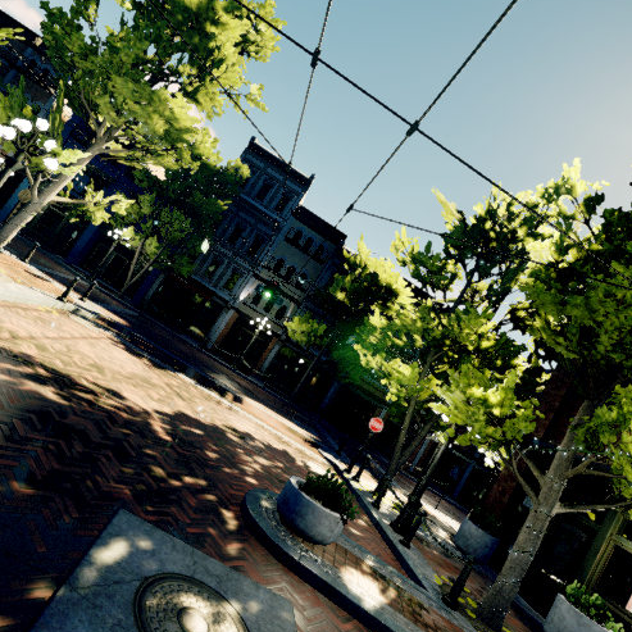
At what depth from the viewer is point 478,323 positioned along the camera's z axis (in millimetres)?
10907

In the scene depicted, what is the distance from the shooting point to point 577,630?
8.00 meters

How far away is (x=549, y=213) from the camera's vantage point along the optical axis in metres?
13.2

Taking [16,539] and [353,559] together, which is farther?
[353,559]

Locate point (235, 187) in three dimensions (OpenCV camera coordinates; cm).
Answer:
(-521, -820, 2624)

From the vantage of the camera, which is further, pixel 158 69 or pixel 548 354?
pixel 548 354

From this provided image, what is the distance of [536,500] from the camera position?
727 cm

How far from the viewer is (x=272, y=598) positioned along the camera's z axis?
419 cm

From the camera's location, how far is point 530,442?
12.7 meters

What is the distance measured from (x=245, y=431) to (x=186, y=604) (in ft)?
25.1

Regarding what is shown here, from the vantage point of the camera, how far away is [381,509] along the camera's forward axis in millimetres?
10928

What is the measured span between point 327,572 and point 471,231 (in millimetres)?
12697

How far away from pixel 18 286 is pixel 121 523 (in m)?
9.41

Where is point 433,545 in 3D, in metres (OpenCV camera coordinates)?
(3.05, 5.97, 10.68)

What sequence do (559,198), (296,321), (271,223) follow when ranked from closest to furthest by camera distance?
(559,198) < (296,321) < (271,223)

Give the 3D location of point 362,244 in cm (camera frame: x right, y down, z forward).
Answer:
(260, -409, 2350)

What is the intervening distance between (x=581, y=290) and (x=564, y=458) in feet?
10.6

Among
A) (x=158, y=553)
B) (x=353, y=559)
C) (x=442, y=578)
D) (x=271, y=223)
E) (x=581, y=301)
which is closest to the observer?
(x=158, y=553)

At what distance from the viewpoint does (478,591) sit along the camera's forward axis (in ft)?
29.3

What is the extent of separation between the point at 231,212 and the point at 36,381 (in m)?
25.2

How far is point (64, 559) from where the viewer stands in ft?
10.0

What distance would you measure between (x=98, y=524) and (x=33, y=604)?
3.67 feet

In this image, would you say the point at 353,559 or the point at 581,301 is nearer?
the point at 353,559
